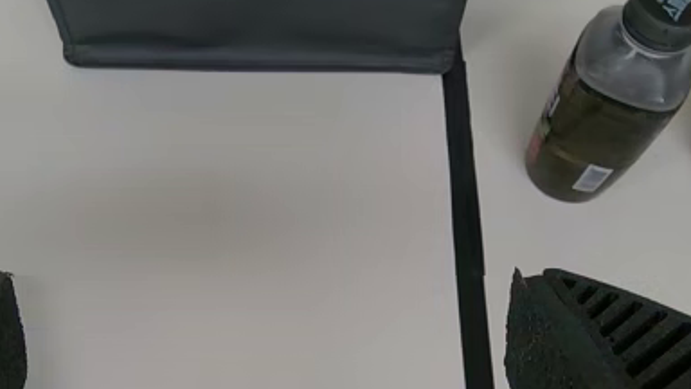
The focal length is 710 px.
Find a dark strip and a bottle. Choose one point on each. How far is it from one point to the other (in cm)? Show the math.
Dark strip: pixel (461, 148), depth ≈ 51.6 cm
Bottle: pixel (628, 76), depth ≈ 38.3 cm
Difference across the image ≈ 6.8 cm
Depth difference = 51.6 - 38.3 = 13.3 cm
Distance = sqrt(difference across the image^2 + depth difference^2) = sqrt(6.8^2 + 13.3^2) = 14.9 cm
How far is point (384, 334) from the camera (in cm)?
45.4
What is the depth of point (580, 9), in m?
0.58
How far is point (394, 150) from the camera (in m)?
0.51
